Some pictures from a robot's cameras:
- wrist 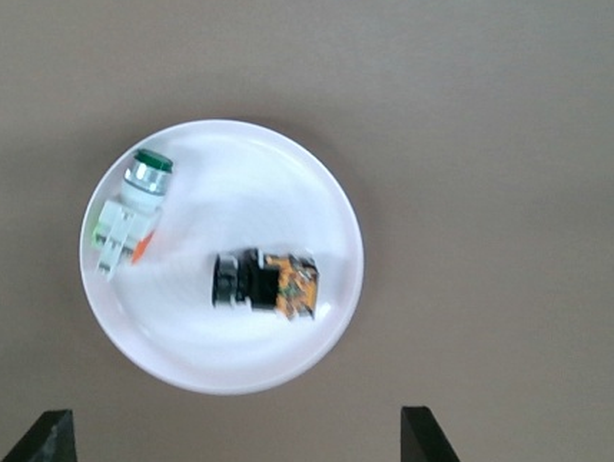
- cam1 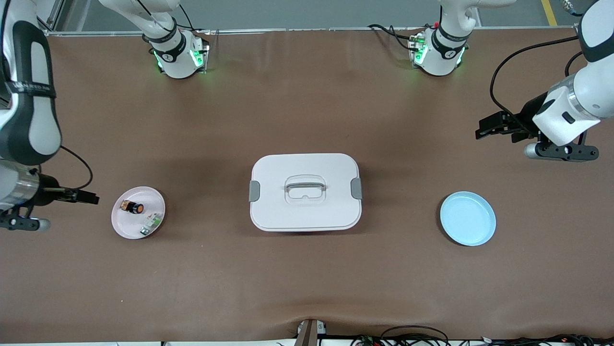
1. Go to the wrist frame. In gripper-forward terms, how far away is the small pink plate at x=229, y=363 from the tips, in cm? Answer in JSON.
{"answer_cm": 22.2}
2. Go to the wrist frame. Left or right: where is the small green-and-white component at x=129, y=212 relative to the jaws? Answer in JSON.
{"answer": "left"}
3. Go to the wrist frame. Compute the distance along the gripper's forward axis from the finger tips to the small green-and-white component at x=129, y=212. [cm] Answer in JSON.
{"answer_cm": 18.1}
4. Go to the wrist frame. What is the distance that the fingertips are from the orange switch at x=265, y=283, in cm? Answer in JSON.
{"answer_cm": 19.1}
